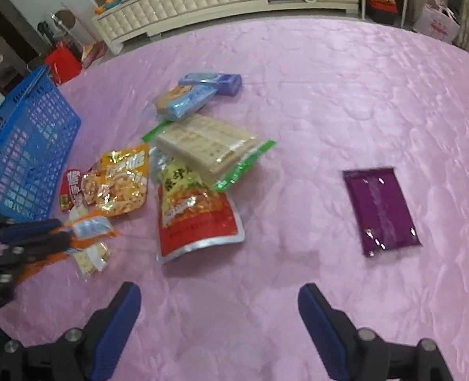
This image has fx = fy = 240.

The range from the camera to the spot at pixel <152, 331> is 0.176 m.
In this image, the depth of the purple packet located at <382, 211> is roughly 0.175 m.
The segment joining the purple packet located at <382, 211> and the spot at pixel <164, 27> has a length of 1.657 m.
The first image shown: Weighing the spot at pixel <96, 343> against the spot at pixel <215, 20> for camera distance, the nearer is the spot at pixel <96, 343>.
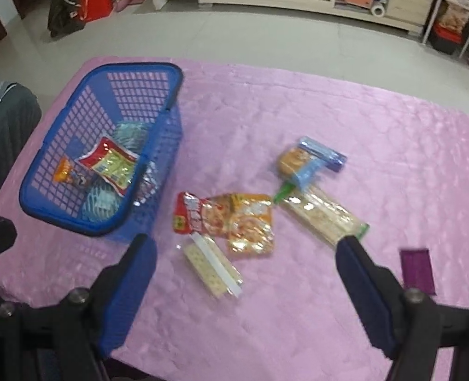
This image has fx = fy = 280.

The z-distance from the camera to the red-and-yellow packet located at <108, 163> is 0.395 m.
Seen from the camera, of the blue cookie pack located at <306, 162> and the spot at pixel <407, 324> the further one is the blue cookie pack located at <306, 162>.
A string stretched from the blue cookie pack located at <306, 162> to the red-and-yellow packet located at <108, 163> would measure 0.301 m.
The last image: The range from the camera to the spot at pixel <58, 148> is 0.340 m.
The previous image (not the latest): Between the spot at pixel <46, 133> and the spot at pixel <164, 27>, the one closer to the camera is the spot at pixel <46, 133>.
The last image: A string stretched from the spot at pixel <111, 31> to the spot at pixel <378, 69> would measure 1.548 m.
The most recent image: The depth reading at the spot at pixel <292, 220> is 0.403 m.
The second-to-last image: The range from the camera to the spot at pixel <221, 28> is 0.372 m.
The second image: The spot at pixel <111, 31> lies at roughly 1.420 m from the camera.
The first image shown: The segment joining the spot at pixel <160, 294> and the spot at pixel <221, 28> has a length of 0.435 m.
